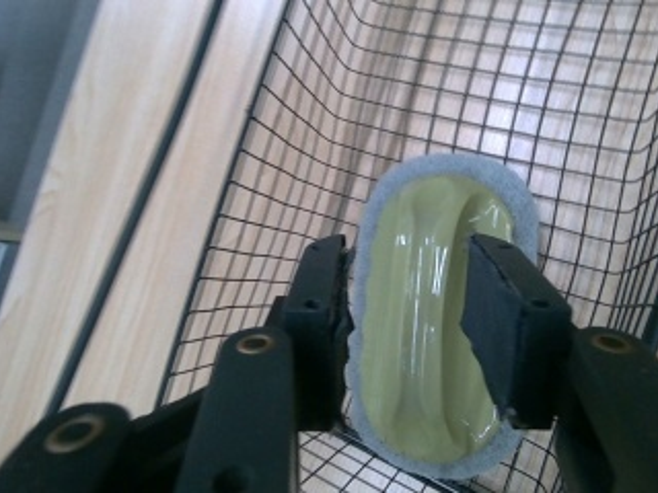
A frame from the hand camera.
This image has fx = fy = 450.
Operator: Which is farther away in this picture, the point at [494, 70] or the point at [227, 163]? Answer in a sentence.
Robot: Of the point at [494, 70] and the point at [227, 163], the one sitting further away is the point at [227, 163].
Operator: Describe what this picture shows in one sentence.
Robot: A black gripper reaches into a dark wire basket around a yellow-green scrubber with a grey edge, next to a pale wooden surface.
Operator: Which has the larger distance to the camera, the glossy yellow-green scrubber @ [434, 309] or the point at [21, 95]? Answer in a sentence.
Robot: When the glossy yellow-green scrubber @ [434, 309] and the point at [21, 95] are compared by camera distance, the farther is the point at [21, 95].
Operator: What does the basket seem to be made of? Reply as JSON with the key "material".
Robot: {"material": "metal wire"}
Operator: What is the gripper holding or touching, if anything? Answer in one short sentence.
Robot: The gripper's fingers are around a scrubber with a shiny yellow-green handle.
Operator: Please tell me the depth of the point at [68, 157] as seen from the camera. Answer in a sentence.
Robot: The range from the camera to the point at [68, 157] is 338 millimetres.
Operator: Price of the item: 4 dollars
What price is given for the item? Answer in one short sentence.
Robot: The price given is 4 dollars.
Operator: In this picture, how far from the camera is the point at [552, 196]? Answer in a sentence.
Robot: The picture puts the point at [552, 196] at a depth of 192 millimetres.
